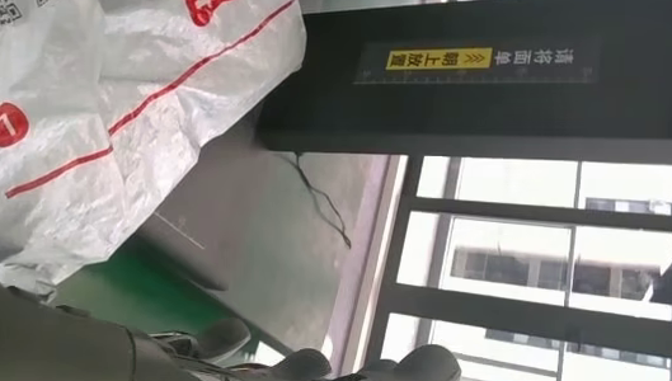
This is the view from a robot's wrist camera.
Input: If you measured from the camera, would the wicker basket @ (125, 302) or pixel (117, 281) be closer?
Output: I'd need a view that shows the wicker basket, and this one doesn't.
